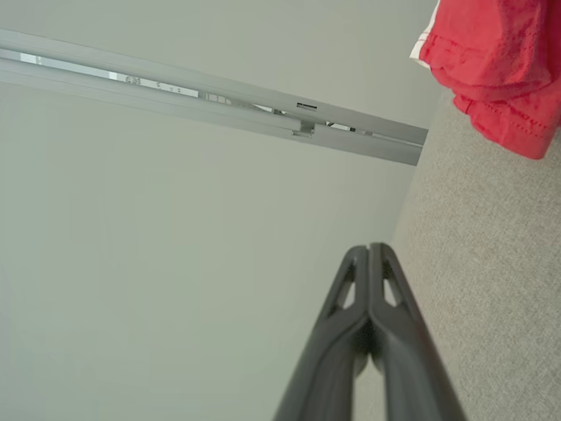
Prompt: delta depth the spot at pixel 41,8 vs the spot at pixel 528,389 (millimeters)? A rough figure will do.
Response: 449 millimetres.

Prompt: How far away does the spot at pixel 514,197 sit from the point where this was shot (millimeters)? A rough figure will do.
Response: 224 millimetres.

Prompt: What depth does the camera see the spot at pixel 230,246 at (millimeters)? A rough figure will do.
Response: 809 millimetres.

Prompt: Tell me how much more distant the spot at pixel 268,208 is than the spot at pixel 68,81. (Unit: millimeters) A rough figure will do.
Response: 123 millimetres.

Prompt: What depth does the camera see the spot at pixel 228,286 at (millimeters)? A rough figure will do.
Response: 862 millimetres.

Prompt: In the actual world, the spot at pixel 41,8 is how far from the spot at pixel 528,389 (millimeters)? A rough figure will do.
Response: 747 millimetres.

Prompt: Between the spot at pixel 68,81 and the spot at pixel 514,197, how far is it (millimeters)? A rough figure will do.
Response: 641 millimetres.

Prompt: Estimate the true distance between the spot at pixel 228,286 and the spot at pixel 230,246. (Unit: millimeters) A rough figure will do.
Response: 104 millimetres.

